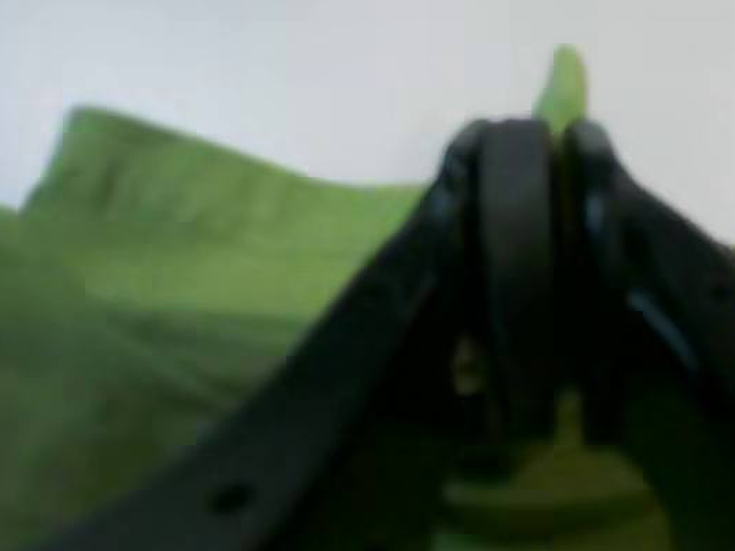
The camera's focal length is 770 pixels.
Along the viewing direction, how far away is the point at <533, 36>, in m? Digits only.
0.195

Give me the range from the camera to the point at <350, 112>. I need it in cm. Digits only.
19.8

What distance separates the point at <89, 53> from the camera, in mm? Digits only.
212

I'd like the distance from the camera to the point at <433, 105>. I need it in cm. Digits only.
19.5

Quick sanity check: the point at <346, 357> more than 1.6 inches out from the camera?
yep

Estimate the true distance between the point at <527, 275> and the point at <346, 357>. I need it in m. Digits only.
0.026

